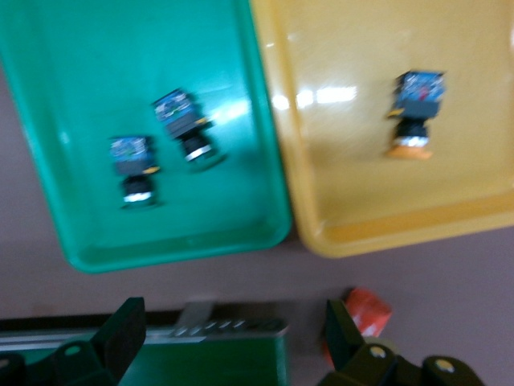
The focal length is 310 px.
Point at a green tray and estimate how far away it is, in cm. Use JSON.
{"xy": [89, 242], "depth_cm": 35.7}
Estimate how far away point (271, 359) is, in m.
0.302
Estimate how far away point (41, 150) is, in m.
0.320
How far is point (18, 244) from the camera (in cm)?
37.1
